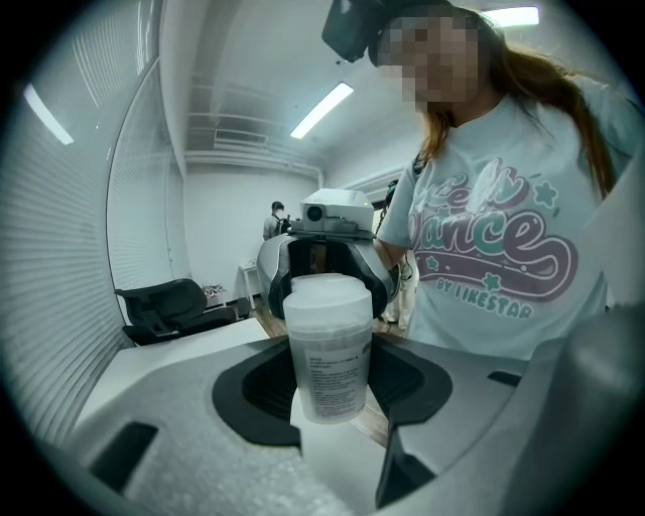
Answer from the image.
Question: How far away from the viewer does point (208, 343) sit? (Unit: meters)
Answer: 0.403

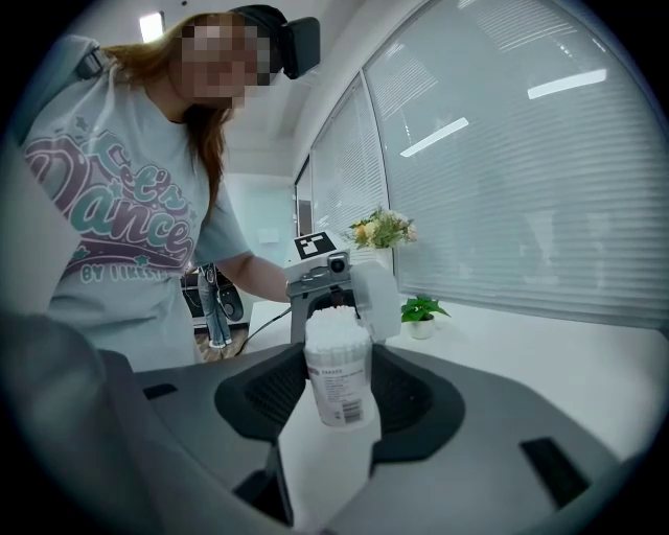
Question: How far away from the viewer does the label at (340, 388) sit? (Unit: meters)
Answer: 0.083

